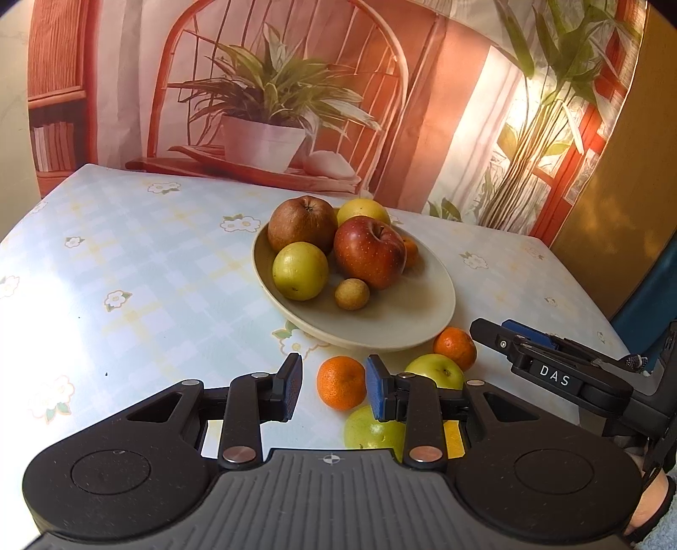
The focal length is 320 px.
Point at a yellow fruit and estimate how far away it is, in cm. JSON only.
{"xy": [358, 207], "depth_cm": 31.5}
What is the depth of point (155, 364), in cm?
19.3
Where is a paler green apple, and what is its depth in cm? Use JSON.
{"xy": [363, 432], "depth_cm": 16.3}
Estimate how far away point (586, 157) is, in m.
0.492
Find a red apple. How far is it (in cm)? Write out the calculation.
Location: (370, 253)
Edges: (335, 235), (404, 266)
Span in the image = √((404 - 335)² + (266 - 235)²) = 76 px
True span ≈ 6.5 cm
Depth = focal length × true span / span in the image = 320 × 6.5 / 76 = 27.4 cm
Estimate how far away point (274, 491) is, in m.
0.049
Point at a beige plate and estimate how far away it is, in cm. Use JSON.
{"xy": [407, 314], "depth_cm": 28.6}
